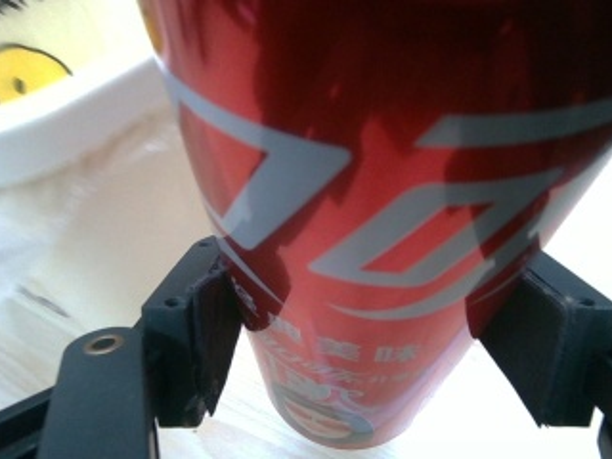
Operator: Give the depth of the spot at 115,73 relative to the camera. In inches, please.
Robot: The depth is 4.8 in.
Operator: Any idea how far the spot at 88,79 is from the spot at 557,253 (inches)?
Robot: roughly 10.3 in
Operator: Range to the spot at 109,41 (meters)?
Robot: Looks like 0.261 m.
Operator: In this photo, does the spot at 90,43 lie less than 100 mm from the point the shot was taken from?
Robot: no
